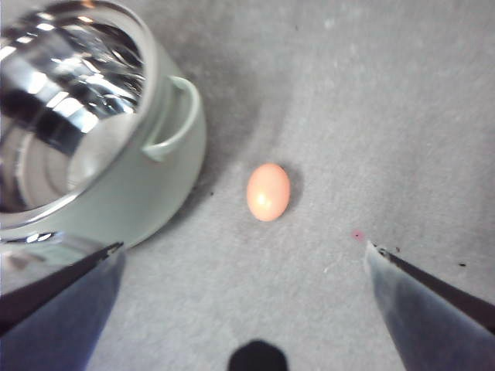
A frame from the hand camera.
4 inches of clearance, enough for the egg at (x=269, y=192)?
Yes.

